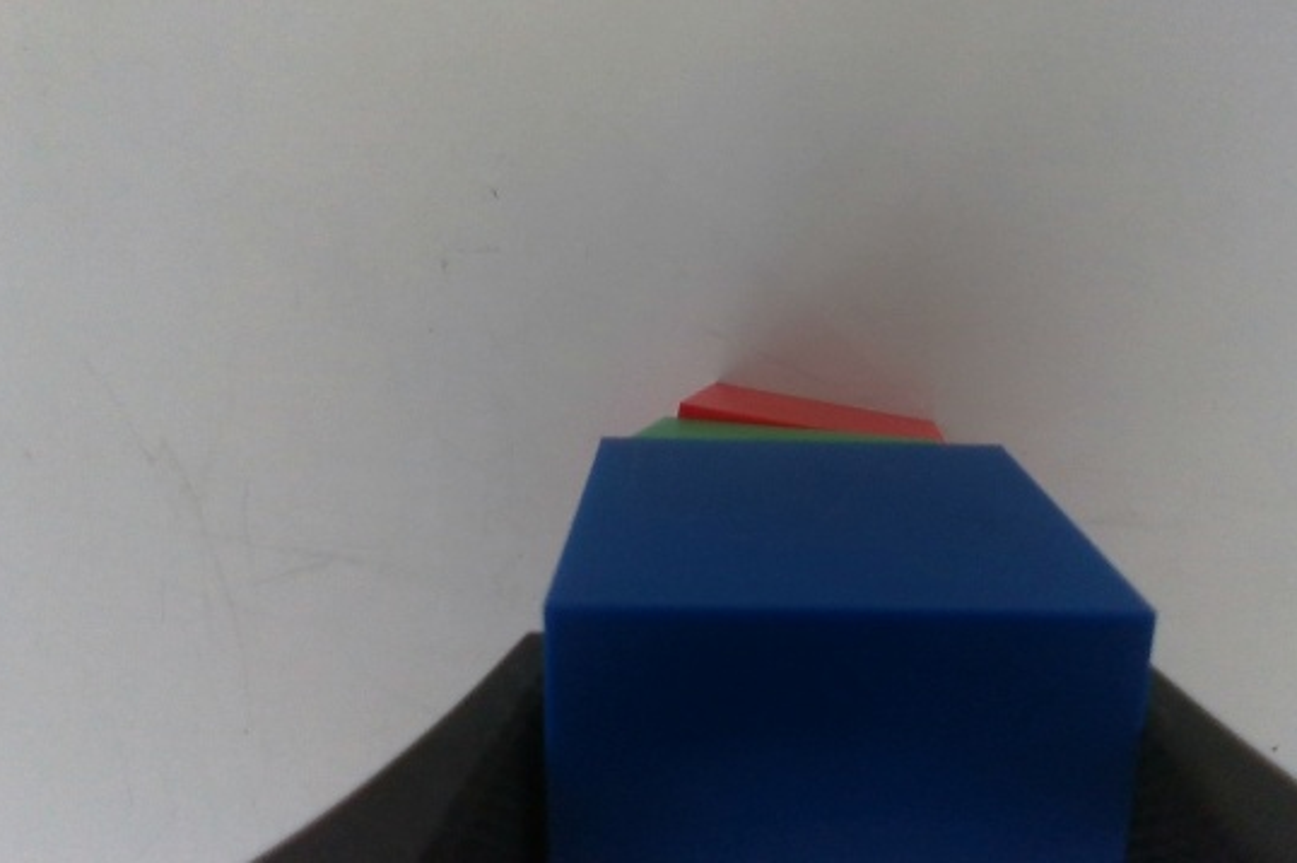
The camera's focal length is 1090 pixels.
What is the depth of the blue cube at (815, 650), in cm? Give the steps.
Actual span ≈ 5.3 cm
Endpoints: (546, 650), (1148, 650)
Span in pixels = 1148 − 546 = 602 px
Distance = focal length × actual span / span in pixels = 1090 × 5.3 / 602 = 9.6 cm
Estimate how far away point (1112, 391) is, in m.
0.24
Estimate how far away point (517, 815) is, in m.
0.09
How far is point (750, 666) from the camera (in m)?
0.10
